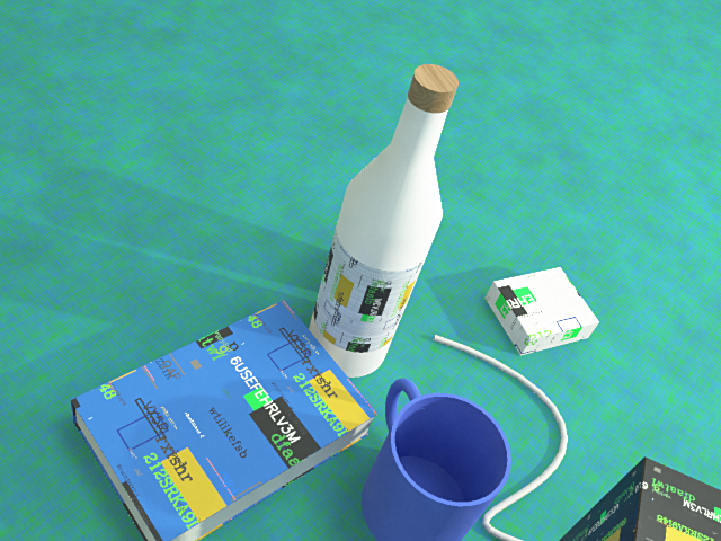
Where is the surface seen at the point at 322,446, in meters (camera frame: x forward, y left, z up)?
(0.615, 0.030, -0.140)

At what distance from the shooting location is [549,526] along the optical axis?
65.2 cm

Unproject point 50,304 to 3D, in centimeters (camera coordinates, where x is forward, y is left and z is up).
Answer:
(69.0, 27.7, -3.1)

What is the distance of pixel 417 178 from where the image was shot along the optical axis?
1.808ft

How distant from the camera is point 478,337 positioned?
0.769 m

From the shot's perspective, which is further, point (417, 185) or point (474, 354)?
point (474, 354)

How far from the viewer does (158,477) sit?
571 mm

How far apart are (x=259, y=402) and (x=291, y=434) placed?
0.122 ft

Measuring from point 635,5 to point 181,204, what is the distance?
2.981 ft

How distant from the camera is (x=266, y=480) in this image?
587 millimetres

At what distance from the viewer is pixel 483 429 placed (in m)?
0.598

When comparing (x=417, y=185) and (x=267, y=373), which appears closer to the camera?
(x=417, y=185)

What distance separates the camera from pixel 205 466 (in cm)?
58.4

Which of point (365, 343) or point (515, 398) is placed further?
point (515, 398)

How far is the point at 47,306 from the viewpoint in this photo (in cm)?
68.8

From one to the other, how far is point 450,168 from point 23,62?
20.20 inches

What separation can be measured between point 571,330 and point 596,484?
15.1 centimetres
